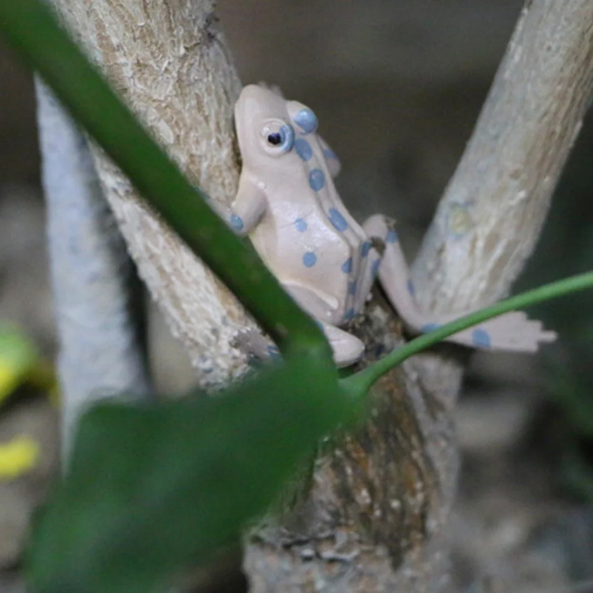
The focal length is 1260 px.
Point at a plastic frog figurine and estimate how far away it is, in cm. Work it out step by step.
Location: (331, 234)
Edges: (236, 127), (535, 350)
Size in pixels = sqrt((535 - 236)^2 + (350 - 127)^2) = 373 px
Real size ≈ 6.5 cm
Distance = focal length * real size / size in pixels = 1260 * 6.5 / 373 = 22.0 cm
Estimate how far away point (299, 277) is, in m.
0.222
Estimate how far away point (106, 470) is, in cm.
14.2
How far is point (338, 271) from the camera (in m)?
0.219
